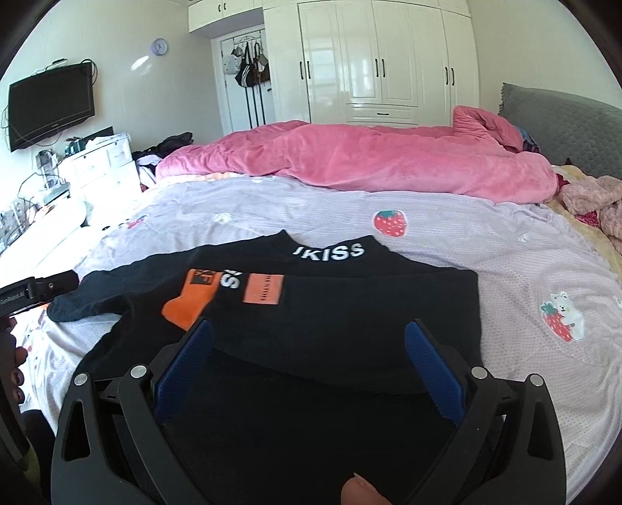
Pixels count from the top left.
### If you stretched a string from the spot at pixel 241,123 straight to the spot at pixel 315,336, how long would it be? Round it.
3.6 meters

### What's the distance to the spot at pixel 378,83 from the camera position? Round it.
2.0 meters

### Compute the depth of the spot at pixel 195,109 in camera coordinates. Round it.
2.3 meters

